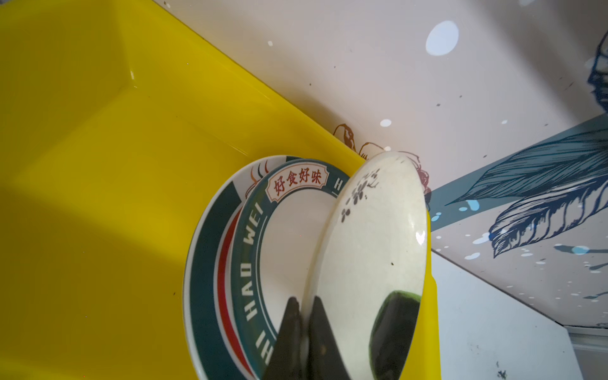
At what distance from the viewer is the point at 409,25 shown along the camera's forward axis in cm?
16.6

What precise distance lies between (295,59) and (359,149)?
126 mm

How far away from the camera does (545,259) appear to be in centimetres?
36.7

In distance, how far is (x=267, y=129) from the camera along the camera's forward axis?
221 mm

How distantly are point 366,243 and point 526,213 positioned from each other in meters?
0.313

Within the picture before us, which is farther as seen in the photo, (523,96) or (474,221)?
(474,221)

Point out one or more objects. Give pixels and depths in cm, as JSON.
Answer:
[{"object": "green-rimmed plate", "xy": [250, 256], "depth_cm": 14.2}, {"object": "yellow plastic bin", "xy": [98, 165], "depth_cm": 19.2}, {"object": "cream round plate", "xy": [368, 246], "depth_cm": 13.8}]

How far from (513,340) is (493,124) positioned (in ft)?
1.440

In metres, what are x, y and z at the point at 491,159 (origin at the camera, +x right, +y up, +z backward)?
(0.214, 0.028, -0.242)

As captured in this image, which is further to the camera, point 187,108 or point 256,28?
point 187,108

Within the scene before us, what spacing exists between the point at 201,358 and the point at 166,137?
0.198 metres

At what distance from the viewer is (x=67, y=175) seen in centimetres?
17.9

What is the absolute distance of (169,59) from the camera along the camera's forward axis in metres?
0.194

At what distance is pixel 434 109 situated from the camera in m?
0.214

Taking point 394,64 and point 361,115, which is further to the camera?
point 361,115

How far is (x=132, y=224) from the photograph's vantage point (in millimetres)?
188

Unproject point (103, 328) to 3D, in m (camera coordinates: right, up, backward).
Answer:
(-0.148, -0.099, -0.158)

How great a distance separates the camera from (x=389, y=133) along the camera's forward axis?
24.6cm
